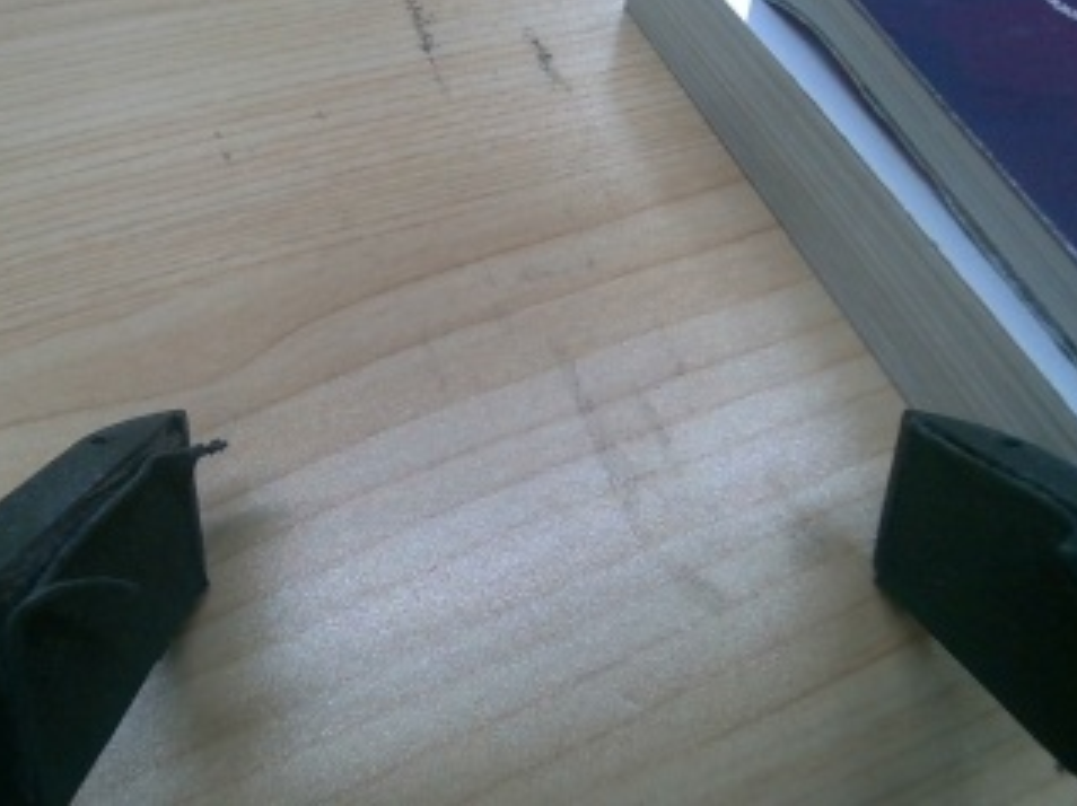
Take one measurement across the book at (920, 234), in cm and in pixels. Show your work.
Physical span ≈ 2.5 cm
Opposite edges: (841, 305), (980, 181)
Span in pixels = √((980 - 841)² + (305 - 181)²) = 186 px
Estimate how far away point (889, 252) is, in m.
0.104
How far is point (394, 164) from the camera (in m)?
0.131
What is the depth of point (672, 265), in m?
0.121
